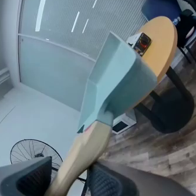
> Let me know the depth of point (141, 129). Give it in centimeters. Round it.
I'd estimate 118 centimetres.
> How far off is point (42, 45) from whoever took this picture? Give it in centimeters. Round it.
About 114 centimetres from the camera.
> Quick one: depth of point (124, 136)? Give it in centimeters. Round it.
Around 139 centimetres.
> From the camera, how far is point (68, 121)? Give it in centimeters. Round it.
It's 168 centimetres away.
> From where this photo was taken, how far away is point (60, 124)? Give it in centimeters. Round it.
Roughly 156 centimetres from the viewpoint.
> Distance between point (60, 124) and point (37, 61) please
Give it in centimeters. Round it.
128 centimetres or so.
